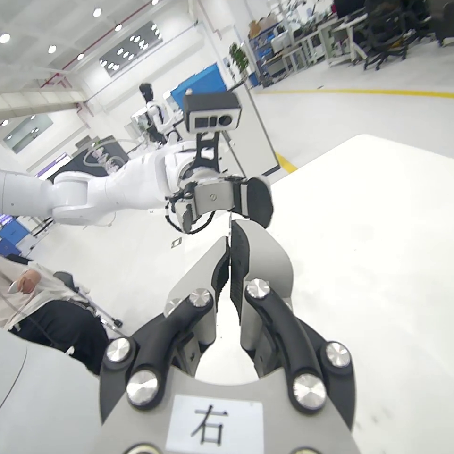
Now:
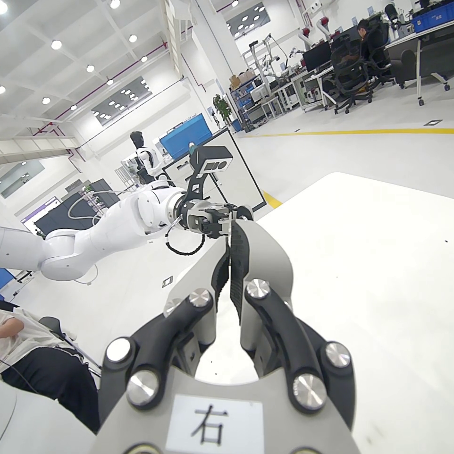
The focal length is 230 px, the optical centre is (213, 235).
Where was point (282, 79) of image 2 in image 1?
[308, 26]
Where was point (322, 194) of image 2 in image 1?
[346, 159]
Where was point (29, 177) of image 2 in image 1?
[39, 132]
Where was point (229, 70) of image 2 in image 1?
[249, 14]
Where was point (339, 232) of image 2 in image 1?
[362, 202]
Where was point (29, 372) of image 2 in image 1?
[45, 322]
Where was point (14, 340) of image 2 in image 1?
[31, 292]
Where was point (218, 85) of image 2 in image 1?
[235, 32]
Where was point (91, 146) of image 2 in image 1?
[99, 99]
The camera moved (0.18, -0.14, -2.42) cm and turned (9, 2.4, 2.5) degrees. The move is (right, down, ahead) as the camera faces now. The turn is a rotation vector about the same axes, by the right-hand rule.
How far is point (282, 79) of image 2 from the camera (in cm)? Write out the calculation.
Same point in image 1: (308, 26)
Lens distortion: too large to triangulate
Depth ≈ 582.1 cm
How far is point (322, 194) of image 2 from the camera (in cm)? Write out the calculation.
Same point in image 1: (346, 159)
Lens distortion: small
Without the rotation = (346, 159) rotated by (-9, -2.4, -2.5) degrees = (326, 194)
Disparity in x = 326 - 322 = 4 px, too small to triangulate
Depth ≈ 62.5 cm
